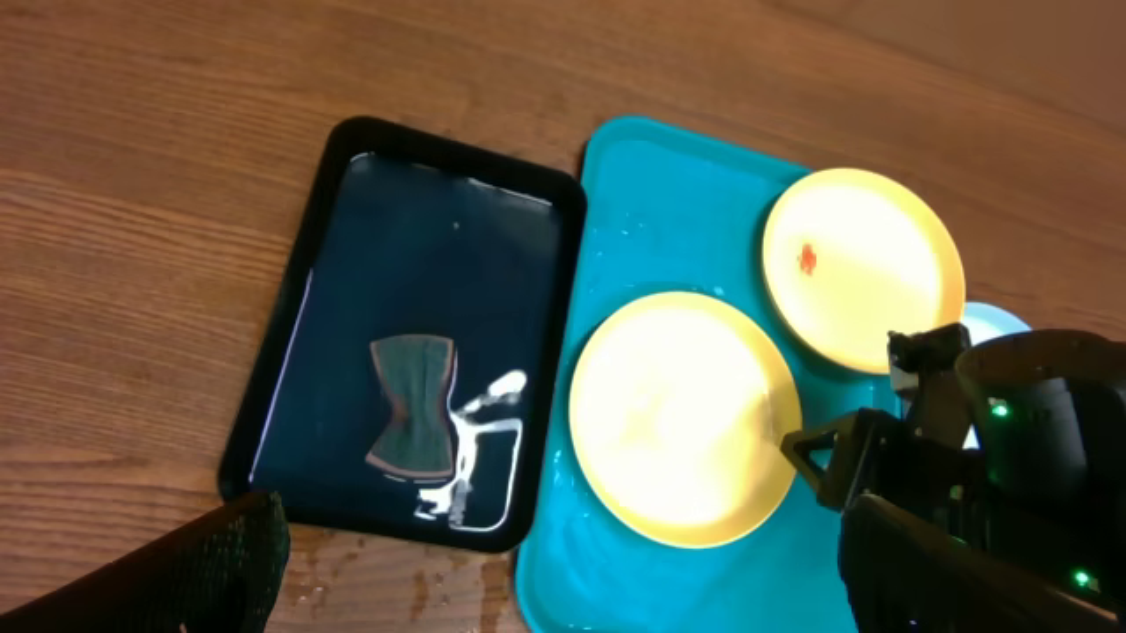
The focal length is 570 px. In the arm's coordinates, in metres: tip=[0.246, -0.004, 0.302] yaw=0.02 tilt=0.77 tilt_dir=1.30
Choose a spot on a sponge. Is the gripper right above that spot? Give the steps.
Sponge: pixel (417, 408)
Spot straight below the gripper: (439, 489)
Error right in the image ≈ -0.018 m
Error up in the image ≈ 0.051 m
Image right, in the arm's axes = (cos(yaw), sin(yaw)) = (cos(0.02), sin(0.02)) = (1.000, 0.020)
Image up, in the arm's axes = (-sin(yaw), cos(yaw)) = (-0.020, 1.000)
Move = error right × image right + error up × image up = -0.018 × (1.000, 0.020) + 0.051 × (-0.020, 1.000) = (-0.019, 0.051) m
Target = tip + move = (0.246, -0.004) + (-0.019, 0.051) = (0.227, 0.047) m
Distance to move = √((-0.019)² + 0.051²) = 0.054 m
Lined up (within 0.02 m)? 0.054 ≥ 0.02, so no
